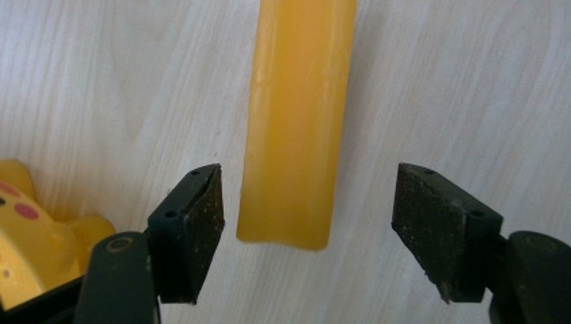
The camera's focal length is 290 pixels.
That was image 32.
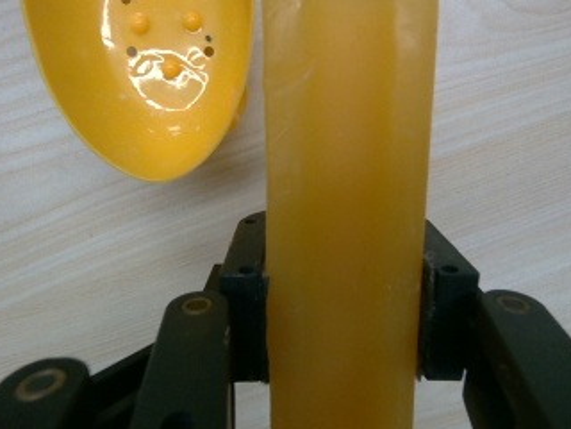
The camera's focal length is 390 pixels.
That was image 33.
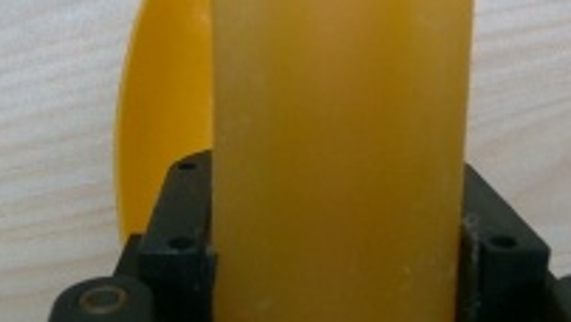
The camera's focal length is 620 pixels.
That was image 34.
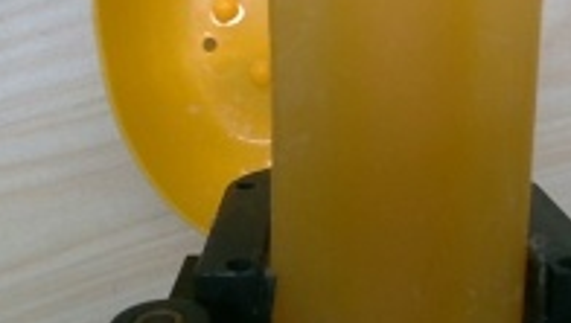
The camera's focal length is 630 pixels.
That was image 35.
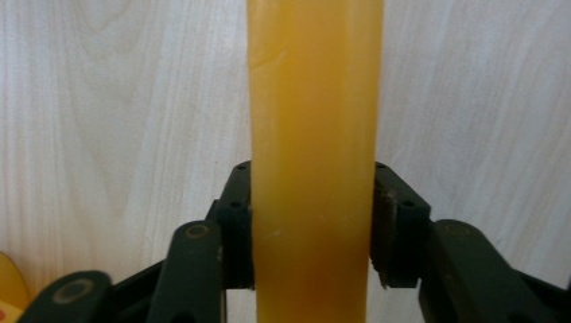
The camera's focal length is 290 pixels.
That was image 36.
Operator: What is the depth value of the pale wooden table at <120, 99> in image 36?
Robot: The depth is 13.8cm.
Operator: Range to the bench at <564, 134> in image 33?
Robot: The bench at <564, 134> in image 33 sits about 20.4cm away.
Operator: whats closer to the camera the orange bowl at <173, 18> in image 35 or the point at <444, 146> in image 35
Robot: The point at <444, 146> in image 35 is nearer the lens.
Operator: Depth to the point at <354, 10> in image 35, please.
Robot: I'd estimate 6.8cm.
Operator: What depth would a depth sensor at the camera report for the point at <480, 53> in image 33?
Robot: It's 19.6cm away.
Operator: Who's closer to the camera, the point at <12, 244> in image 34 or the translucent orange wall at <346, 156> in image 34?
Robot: The closer one is the translucent orange wall at <346, 156> in image 34.
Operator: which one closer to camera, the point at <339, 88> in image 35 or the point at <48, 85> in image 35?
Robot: Pretty sure it's the point at <339, 88> in image 35.
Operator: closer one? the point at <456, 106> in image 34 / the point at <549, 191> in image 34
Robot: It looks like the point at <456, 106> in image 34 is nearer.
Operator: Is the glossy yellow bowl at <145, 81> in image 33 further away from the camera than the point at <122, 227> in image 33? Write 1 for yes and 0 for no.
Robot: 0
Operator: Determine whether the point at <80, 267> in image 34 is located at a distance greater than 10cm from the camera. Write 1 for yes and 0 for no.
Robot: 1
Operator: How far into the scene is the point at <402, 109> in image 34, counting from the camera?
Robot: Close to 7.1cm.
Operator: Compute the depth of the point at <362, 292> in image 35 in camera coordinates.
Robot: Its depth is about 7.3cm.
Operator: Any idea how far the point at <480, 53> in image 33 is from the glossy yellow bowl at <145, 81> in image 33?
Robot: roughly 16.5cm
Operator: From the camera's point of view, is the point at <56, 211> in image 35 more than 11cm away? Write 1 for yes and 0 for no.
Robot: 1
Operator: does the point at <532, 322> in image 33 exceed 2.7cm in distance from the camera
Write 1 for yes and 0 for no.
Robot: 1
